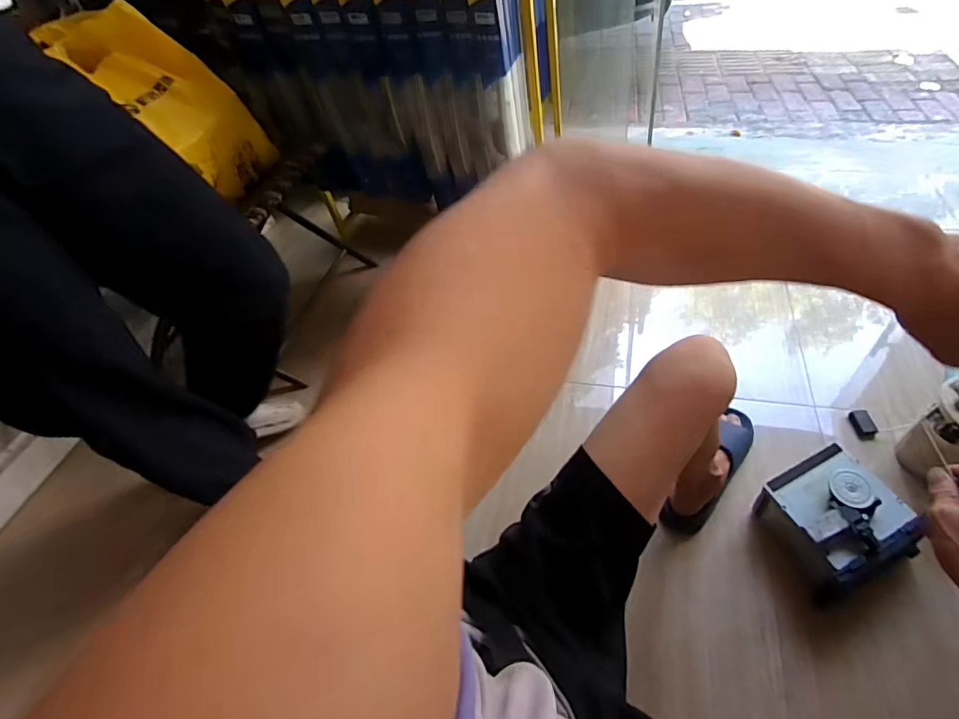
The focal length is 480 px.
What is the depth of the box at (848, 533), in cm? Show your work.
Edge pixels: (796, 464), (878, 574)
True size: about 23.9 cm
Size in the image = sqrt((878 - 796)^2 + (574 - 464)^2) = 137 px
Distance = focal length * true size / size in the image = 480 * 23.9 / 137 = 83.7 cm
